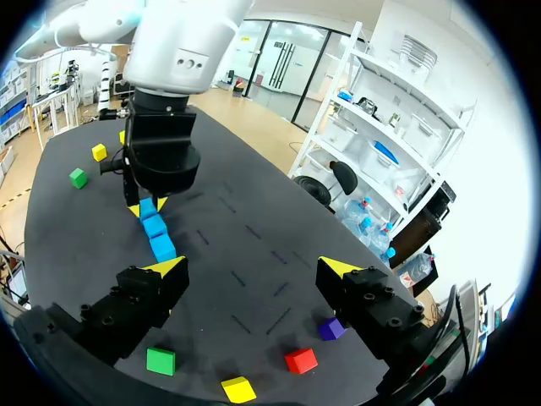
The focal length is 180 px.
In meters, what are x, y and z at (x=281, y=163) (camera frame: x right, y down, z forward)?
(0.263, -0.387, 2.031)

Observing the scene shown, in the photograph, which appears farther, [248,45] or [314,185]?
[248,45]

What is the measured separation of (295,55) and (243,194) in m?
3.502

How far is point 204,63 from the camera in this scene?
0.380ft

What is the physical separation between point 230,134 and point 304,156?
1.205 meters

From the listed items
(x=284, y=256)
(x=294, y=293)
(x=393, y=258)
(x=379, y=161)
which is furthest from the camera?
(x=393, y=258)

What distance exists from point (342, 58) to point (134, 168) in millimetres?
1540

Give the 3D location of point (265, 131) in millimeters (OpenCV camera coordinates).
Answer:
(102, -987, 2563)

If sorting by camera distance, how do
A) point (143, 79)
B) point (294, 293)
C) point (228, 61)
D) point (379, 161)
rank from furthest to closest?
point (228, 61), point (379, 161), point (294, 293), point (143, 79)

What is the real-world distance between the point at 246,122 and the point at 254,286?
270.3cm

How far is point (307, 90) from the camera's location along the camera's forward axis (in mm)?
2761

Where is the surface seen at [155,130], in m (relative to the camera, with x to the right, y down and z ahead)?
(-0.099, -0.064, 0.143)

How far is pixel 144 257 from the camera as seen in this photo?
8.57 inches

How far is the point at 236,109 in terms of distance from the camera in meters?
2.900

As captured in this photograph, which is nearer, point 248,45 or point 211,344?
point 211,344

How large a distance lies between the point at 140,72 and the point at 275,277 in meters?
0.313

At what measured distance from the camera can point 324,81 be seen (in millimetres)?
2501

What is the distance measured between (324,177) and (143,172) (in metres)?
1.511

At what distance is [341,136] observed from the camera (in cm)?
128.5

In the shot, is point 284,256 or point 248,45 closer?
point 284,256

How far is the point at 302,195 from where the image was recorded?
44.6 cm

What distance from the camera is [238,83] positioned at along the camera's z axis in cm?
343.7

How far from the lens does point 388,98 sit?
1.181 metres
